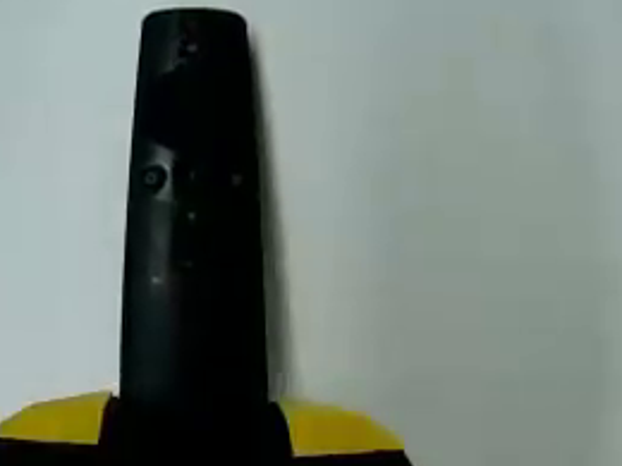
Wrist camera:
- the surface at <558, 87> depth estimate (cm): 18.7
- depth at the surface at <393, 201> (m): 0.169
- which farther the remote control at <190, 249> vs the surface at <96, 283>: surface at <96, 283>
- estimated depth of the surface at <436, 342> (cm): 16.2
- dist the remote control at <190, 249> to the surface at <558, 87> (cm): 16.1
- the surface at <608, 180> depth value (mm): 182
